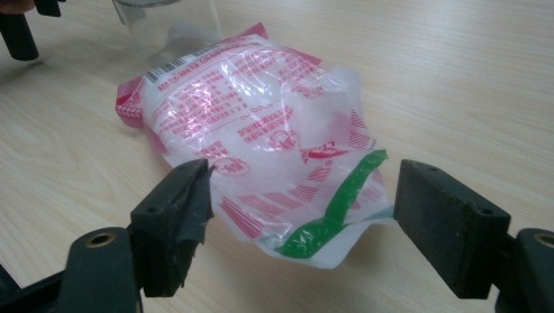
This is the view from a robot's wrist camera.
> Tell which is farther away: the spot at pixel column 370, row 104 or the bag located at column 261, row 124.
The farther one is the spot at pixel column 370, row 104.
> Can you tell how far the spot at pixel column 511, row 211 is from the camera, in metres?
0.161 metres from the camera.
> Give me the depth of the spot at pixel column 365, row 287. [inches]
Depth: 5.6 inches.
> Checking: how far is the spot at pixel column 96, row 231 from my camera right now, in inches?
It's 2.6 inches away.
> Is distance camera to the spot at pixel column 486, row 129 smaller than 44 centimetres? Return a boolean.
True
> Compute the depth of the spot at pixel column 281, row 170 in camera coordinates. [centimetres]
It's roughly 15.4 centimetres from the lens.
